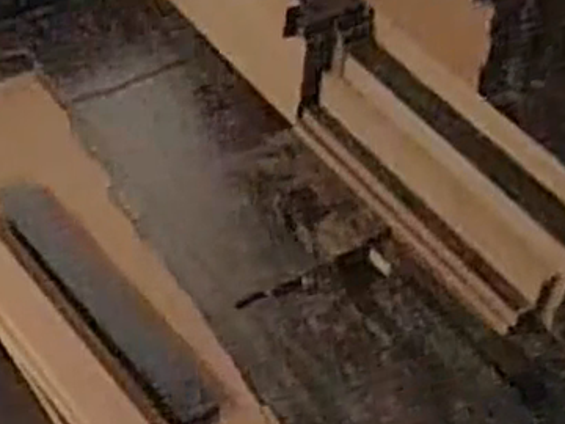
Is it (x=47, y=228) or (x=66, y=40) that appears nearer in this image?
(x=47, y=228)

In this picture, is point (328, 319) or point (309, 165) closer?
point (328, 319)

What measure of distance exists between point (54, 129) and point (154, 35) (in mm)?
102

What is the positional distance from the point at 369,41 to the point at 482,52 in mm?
77

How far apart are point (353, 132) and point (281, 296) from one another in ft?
0.352

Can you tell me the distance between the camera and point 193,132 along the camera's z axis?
0.642 meters

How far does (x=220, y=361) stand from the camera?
521 millimetres

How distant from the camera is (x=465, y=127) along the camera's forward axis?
1.827 feet

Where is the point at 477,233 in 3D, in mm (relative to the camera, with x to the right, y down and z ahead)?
(98, 11, 558)

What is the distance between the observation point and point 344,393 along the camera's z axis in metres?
0.527

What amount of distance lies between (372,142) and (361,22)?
0.211 ft

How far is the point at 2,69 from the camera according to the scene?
0.664 metres

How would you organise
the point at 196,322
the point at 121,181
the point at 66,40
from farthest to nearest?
the point at 66,40 → the point at 121,181 → the point at 196,322

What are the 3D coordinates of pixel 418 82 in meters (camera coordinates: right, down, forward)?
(0.070, -0.067, 0.576)

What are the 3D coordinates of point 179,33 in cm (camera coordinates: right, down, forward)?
(-6.4, -11.1, 68.7)

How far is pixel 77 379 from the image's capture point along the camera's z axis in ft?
1.558

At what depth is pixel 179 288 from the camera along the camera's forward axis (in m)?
0.555

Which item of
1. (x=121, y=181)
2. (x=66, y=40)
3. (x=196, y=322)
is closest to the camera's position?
(x=196, y=322)

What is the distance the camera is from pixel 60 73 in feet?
2.192

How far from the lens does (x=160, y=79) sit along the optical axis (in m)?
0.669

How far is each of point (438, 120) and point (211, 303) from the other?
0.490 ft

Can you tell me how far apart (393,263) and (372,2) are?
13.8 cm

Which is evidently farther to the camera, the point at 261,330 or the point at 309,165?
the point at 309,165
